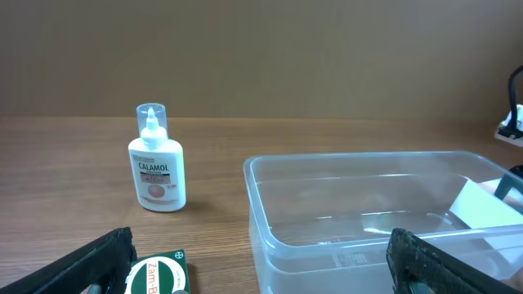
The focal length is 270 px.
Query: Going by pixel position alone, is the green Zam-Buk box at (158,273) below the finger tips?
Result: yep
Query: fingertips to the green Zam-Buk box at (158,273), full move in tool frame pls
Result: left by 9.3 cm; down by 13.5 cm; forward by 9.3 cm
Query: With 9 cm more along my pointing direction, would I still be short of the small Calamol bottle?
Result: yep
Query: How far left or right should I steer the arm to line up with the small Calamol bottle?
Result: left by 11.8 cm
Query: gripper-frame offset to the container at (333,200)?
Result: right by 9.3 cm; down by 14.3 cm; forward by 21.2 cm
